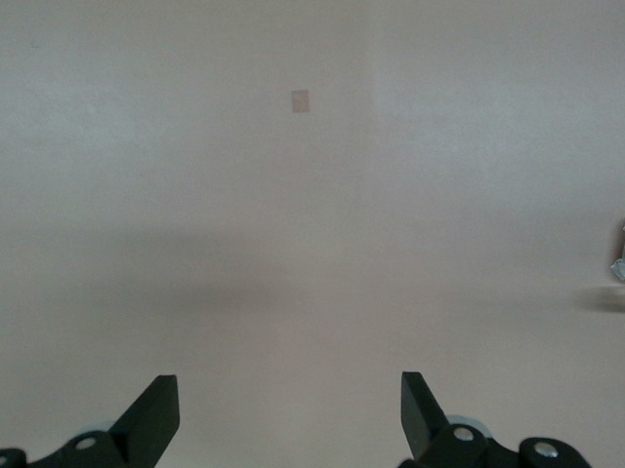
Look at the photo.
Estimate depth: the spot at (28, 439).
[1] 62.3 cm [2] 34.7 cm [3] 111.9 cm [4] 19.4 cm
1
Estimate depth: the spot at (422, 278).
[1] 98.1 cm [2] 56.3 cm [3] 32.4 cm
2
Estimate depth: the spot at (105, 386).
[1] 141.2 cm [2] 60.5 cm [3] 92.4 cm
2
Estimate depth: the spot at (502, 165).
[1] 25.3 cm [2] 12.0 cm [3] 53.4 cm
3
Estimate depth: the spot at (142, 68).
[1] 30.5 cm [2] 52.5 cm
2
